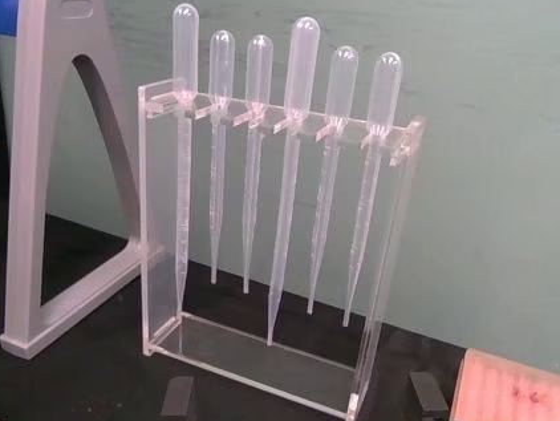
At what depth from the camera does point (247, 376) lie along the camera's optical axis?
1.190 ft

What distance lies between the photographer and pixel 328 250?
80.2cm

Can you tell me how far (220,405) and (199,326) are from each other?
0.07 meters

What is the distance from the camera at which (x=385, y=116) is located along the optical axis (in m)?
0.28

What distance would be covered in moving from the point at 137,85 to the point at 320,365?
0.60m

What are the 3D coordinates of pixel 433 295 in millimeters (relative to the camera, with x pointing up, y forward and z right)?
(-123, 760, 221)

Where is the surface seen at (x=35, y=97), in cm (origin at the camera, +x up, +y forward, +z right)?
(6.9, 31.6, -15.0)

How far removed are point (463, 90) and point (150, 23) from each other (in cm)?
45.5

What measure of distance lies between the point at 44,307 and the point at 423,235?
1.673 ft

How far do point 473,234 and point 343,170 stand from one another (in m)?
0.19

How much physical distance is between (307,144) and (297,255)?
0.19 m

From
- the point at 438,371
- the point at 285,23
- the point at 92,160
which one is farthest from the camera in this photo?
the point at 92,160

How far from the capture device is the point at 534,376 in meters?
0.30

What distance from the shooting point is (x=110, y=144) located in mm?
421

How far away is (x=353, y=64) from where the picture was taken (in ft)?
0.89

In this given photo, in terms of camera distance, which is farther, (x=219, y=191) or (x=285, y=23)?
(x=285, y=23)

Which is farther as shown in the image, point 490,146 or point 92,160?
point 92,160

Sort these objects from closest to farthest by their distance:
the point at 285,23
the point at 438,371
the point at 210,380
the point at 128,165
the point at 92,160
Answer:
the point at 210,380 < the point at 438,371 < the point at 128,165 < the point at 285,23 < the point at 92,160

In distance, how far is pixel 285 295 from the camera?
17.83 inches

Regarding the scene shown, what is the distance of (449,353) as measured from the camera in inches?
15.85

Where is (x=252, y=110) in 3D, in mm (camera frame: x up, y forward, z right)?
(56, 295, -15)

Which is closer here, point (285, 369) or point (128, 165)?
point (285, 369)

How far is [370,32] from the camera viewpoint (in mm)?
656
